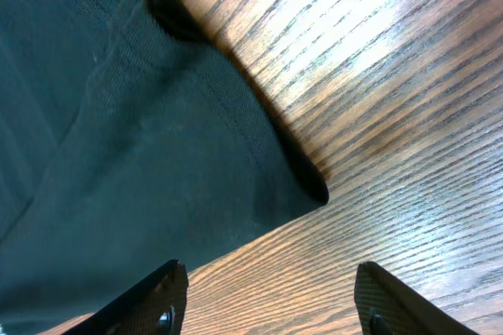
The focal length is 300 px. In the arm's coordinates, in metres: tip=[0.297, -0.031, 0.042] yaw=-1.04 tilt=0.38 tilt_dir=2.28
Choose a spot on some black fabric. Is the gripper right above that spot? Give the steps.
Black fabric: pixel (141, 171)
Where the gripper would land: (311, 194)
Gap right in the picture ≈ -0.096 m
Gap up in the picture ≈ -0.006 m (measured in the arm's xy plane; from this camera angle, the point appears above the landing spot)
Picture right, in the arm's axes = (cos(yaw), sin(yaw)) = (cos(-1.04), sin(-1.04)) = (0.506, -0.862)
Picture up, in the arm's axes = (-sin(yaw), cos(yaw)) = (0.862, 0.506)
Move = gap right · picture right + gap up · picture up = -0.096 · (0.506, -0.862) + (-0.006) · (0.862, 0.506) = (-0.054, 0.080) m
New position = tip + move = (0.297, -0.031) + (-0.054, 0.080) = (0.243, 0.049) m
Distance to move = √((-0.054)² + 0.080²) = 0.097 m
Lined up (within 0.02 m)? 0.097 ≥ 0.02, so no
